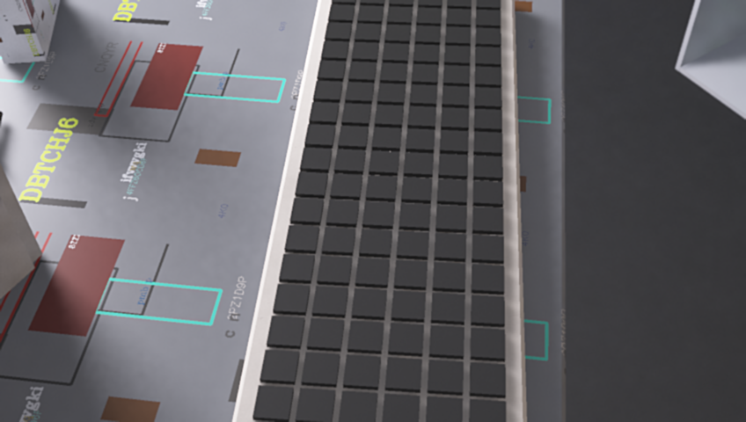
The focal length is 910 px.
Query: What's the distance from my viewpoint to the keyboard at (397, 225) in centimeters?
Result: roughly 47.6 centimeters
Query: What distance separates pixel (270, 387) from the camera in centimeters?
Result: roughly 41.0 centimeters
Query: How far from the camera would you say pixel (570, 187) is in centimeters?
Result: roughly 151.7 centimeters
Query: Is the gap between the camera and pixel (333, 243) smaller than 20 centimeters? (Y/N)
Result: N
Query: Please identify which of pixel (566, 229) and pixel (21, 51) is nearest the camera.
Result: pixel (21, 51)
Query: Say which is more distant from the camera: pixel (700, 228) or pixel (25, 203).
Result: pixel (700, 228)
